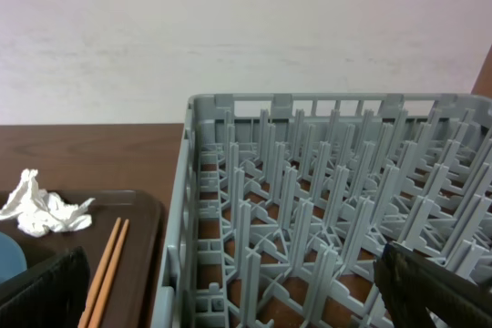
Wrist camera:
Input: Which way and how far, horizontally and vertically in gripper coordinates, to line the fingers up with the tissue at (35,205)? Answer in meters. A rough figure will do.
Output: 0.21 meters to the left and 0.11 meters down
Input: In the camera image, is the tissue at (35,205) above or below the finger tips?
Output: Above
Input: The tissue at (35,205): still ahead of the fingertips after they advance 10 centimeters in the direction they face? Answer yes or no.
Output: Yes
